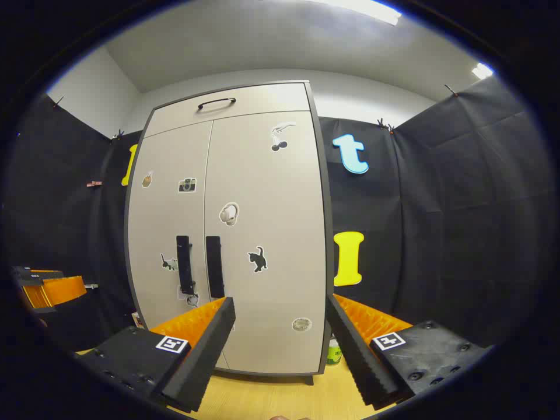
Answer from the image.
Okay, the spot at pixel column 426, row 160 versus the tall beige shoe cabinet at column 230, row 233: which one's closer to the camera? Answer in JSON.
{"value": "tall beige shoe cabinet at column 230, row 233"}
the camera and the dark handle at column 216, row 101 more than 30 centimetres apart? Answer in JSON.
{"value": true}
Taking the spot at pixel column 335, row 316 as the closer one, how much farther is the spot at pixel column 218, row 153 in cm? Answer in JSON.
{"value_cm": 30.1}
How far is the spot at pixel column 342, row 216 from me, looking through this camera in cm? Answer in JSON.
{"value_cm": 89.1}
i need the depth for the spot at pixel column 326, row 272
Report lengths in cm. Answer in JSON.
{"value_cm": 34.4}
